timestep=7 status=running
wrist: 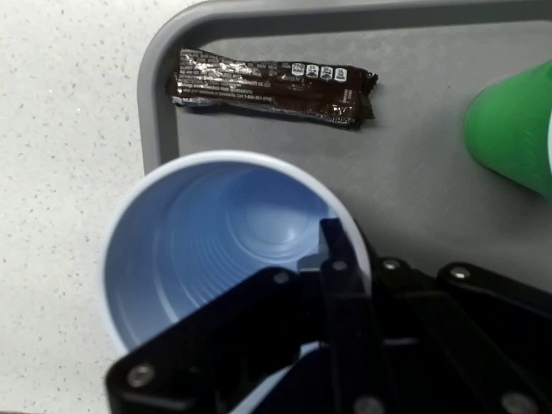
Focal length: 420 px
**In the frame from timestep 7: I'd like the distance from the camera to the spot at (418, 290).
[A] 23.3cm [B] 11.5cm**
B

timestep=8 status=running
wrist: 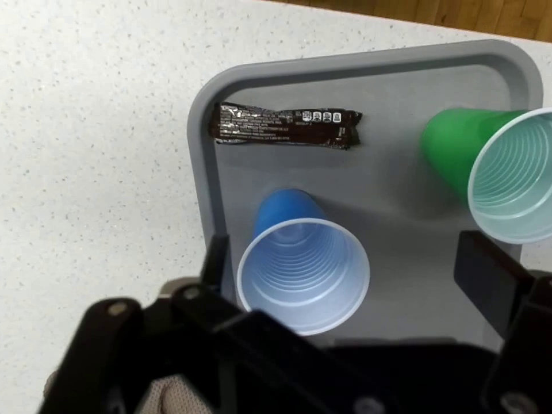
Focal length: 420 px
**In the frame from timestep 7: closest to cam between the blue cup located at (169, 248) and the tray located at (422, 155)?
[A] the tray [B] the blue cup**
B

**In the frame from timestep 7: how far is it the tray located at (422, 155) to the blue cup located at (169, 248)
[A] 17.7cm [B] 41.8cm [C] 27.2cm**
A

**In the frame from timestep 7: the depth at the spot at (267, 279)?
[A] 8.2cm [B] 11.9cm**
B

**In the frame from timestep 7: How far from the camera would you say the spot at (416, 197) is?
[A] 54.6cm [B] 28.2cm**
B

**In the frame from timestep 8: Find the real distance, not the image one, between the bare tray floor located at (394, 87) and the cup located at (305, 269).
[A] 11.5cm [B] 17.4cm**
B

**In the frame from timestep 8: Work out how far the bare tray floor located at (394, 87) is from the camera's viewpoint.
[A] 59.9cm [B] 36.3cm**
B

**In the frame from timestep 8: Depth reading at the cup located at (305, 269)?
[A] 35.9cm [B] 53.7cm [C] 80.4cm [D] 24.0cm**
A

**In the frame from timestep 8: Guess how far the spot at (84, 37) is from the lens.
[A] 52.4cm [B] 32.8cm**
B

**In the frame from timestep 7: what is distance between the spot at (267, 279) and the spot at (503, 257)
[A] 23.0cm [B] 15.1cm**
A

